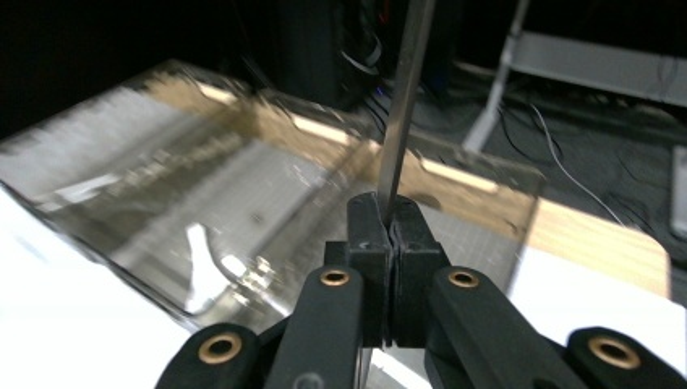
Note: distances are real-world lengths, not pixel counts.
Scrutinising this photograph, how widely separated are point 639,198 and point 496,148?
483mm

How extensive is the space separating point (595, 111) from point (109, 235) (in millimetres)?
1783

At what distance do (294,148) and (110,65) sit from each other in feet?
2.910

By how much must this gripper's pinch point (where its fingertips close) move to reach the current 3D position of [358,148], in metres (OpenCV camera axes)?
(0.008, -0.056, 0.247)

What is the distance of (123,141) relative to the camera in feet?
1.575

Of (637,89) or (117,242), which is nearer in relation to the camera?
(117,242)

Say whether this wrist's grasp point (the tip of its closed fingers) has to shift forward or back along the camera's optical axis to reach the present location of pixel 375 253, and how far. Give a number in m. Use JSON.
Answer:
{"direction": "back", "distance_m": 0.035}

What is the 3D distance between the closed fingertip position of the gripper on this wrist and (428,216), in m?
0.283

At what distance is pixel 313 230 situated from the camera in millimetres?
299

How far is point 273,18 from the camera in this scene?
4.540ft

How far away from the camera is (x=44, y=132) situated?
402 millimetres

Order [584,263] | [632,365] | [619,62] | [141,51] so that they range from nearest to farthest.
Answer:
[632,365] < [584,263] < [141,51] < [619,62]

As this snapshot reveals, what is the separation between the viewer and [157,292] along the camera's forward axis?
308 mm

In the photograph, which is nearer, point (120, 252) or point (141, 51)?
point (120, 252)

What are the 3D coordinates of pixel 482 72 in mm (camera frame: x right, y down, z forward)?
(717, -633, 1799)

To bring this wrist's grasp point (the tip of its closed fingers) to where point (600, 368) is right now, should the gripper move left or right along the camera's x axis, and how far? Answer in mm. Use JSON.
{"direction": "right", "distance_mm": 29}

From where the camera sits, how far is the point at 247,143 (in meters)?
0.473

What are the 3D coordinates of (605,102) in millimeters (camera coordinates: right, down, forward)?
(1147, -404, 1523)

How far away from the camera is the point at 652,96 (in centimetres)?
130.5

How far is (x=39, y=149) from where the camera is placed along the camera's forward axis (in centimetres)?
40.4

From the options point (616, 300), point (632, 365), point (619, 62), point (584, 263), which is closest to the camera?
point (632, 365)

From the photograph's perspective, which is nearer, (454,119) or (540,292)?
(540,292)

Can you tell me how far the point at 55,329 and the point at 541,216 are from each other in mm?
474

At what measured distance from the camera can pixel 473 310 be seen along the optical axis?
6.1 centimetres

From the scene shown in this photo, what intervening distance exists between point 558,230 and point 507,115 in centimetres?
131.7

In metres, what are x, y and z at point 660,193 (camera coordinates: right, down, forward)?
(1.068, -0.006, 1.174)

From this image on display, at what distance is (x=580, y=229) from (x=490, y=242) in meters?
0.091
